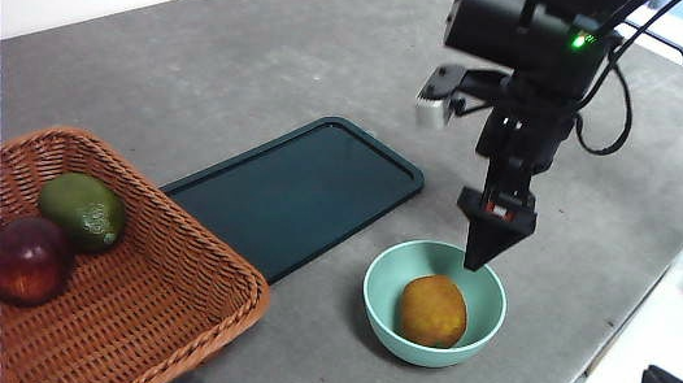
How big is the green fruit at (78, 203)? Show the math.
Real span ≈ 7.4 cm
Endpoints: (55, 178), (116, 242)
Span in the image = √((116 − 55)² + (242 − 178)²) = 88 px
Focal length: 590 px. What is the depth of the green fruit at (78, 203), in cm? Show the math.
Depth = focal length × real span ÷ span in the image = 590 × 7.4 ÷ 88 = 49.6 cm
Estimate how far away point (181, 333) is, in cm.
47.6
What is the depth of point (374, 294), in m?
0.509
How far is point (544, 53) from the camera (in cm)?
39.0
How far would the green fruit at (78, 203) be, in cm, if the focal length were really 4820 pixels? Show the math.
Depth = focal length × real span ÷ span in the image = 4820 × 7.4 ÷ 88 = 405.3 cm
